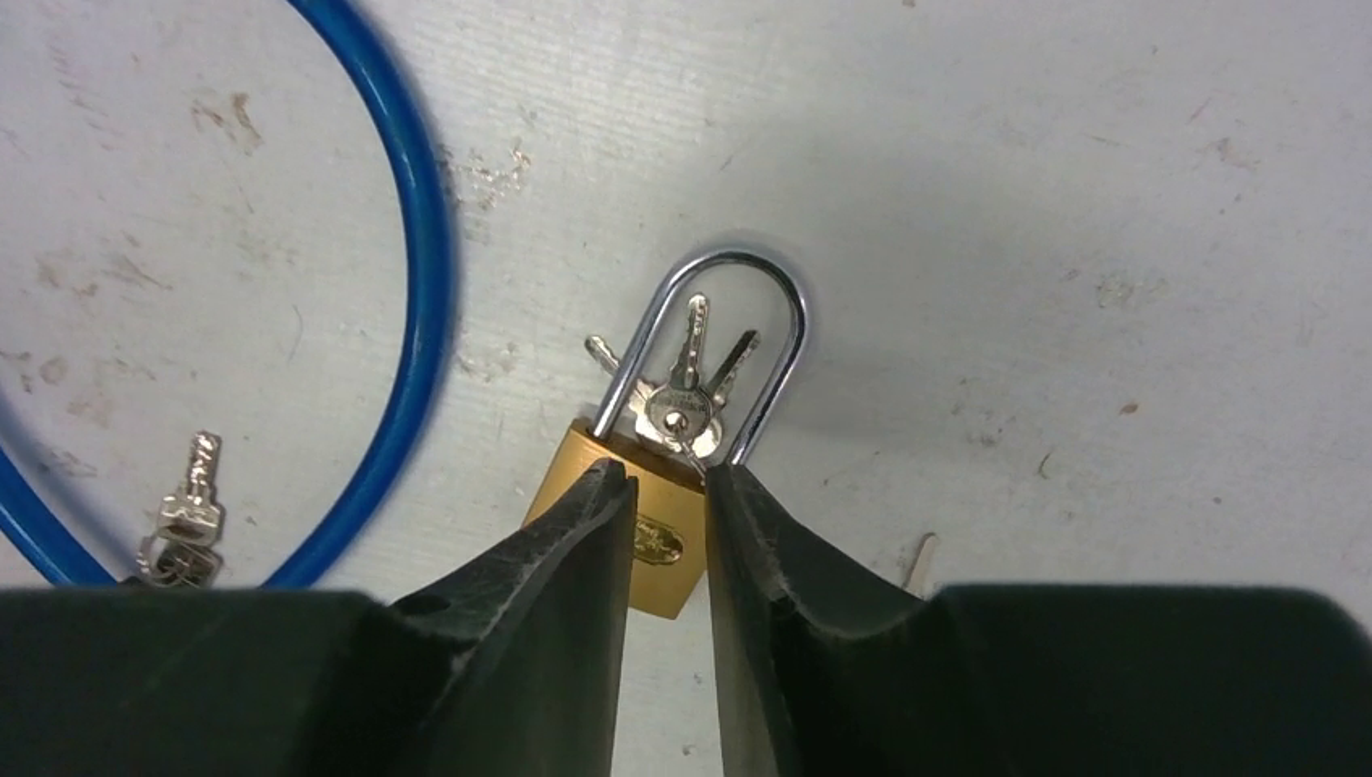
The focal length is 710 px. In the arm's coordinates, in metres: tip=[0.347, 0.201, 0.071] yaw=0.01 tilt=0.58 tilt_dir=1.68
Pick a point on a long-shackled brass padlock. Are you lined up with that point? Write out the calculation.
Long-shackled brass padlock: at (669, 530)
Going straight down, the gripper lands at: (684, 385)
Error right in the image ≈ -0.003 m
Error up in the image ≈ -0.041 m
Image right, in the arm's axes = (cos(yaw), sin(yaw)) = (cos(0.01), sin(0.01)) = (1.000, 0.010)
Image up, in the arm's axes = (-sin(yaw), cos(yaw)) = (-0.010, 1.000)
Move = error right · image right + error up · image up = -0.003 · (1.000, 0.010) + (-0.041) · (-0.010, 1.000) = (-0.003, -0.041) m
Target = tip + move = (0.347, 0.201) + (-0.003, -0.041) = (0.344, 0.160) m
Length of the move = √((-0.003)² + (-0.041)²) = 0.041 m
Lined up (within 0.02 m)? 0.041 ≥ 0.02, so no
